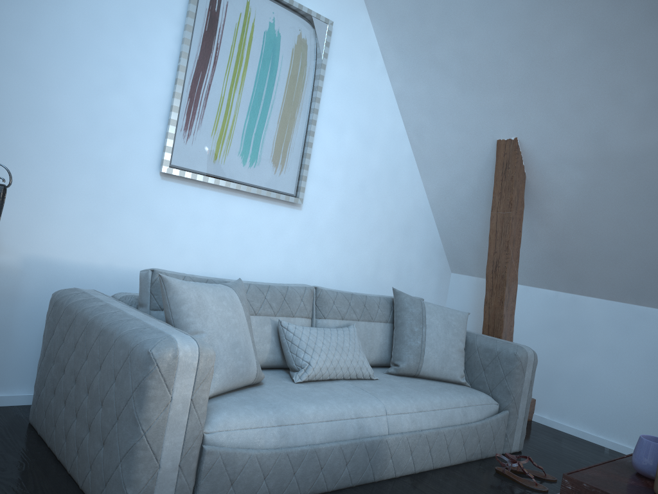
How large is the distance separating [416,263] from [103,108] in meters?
2.61

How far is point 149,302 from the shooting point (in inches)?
95.7

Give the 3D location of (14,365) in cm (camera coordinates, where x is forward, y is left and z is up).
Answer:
(267, 147, -56)

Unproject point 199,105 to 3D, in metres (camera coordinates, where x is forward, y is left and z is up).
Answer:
(3.10, 0.71, 0.77)

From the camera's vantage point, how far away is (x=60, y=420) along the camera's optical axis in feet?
7.14

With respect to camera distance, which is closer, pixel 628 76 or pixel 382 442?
pixel 382 442

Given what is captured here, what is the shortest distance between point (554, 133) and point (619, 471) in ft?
7.51

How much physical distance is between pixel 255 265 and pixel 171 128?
0.96 metres

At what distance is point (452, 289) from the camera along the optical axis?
4.79 metres

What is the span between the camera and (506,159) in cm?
368

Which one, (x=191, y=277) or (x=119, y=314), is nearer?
(x=119, y=314)

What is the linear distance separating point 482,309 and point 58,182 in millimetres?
3216

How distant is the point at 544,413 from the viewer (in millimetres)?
4068

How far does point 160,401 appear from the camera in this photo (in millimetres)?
1764

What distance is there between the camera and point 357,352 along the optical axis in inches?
115

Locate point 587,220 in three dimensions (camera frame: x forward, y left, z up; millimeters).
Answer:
(3607, -1637, 165)

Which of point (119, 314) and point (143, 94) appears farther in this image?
point (143, 94)

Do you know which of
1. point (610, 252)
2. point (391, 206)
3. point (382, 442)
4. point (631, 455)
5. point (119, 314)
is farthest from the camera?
point (391, 206)

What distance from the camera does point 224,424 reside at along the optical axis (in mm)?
2018

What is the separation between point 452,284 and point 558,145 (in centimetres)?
167

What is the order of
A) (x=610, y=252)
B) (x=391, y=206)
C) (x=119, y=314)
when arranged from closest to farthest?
(x=119, y=314)
(x=610, y=252)
(x=391, y=206)

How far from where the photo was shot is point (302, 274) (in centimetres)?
376

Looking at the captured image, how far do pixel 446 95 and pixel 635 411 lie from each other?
238 centimetres
